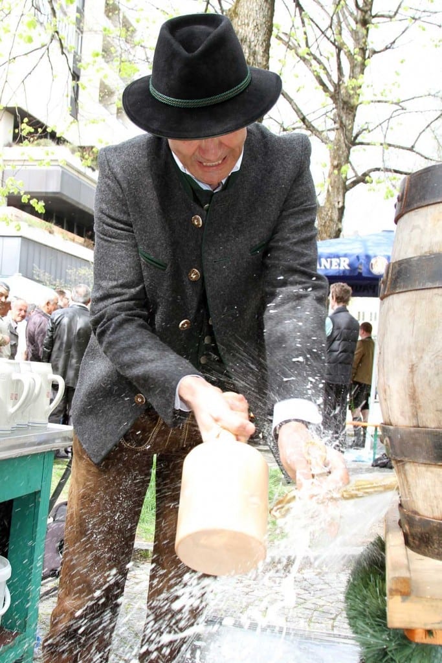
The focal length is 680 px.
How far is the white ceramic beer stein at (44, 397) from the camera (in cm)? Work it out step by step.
Edge pixels: (46, 363), (45, 425)
Actual size ~ 22.0 cm
Size in pixels = sqrt((46 - 45)**2 + (425 - 363)**2) = 62 px
Distance = focal length * actual size / size in pixels = 680 * 22.0 / 62 = 241.3 cm
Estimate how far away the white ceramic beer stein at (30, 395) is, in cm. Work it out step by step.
Edge pixels: (29, 362), (25, 426)
Actual size ~ 21.9 cm
Size in pixels = sqrt((29 - 25)**2 + (426 - 362)**2) = 64 px
Distance = focal length * actual size / size in pixels = 680 * 21.9 / 64 = 232.7 cm
